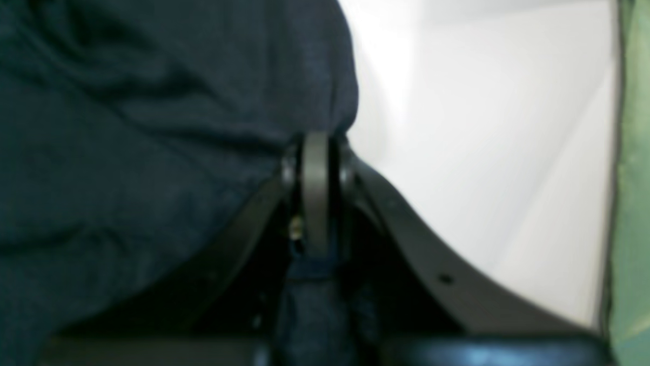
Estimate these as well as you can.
From where the picture was taken, the point at (644, 189) is about 0.194 m away.
From where the picture was taken, the point at (435, 83) is about 0.161 m away.
From where the picture was taken, the point at (425, 10) is about 0.158 m away.
From where the picture was taken, the point at (631, 119) is about 0.192 m away.
From where the picture was taken, the point at (386, 65) is about 0.155 m away.
From where the picture was taken, the point at (506, 210) is about 0.175 m away.
Looking through the camera, the point at (604, 270) is about 0.191 m away.
